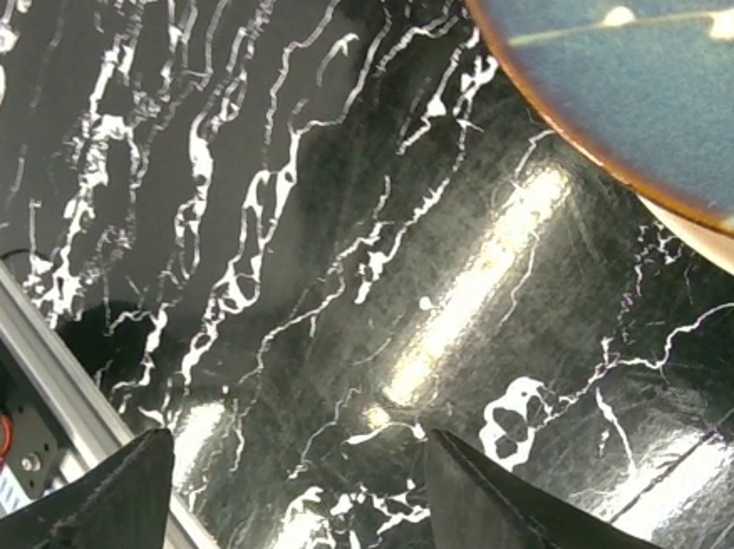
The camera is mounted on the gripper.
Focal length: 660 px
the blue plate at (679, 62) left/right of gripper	right
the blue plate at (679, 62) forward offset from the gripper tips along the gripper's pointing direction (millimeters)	47
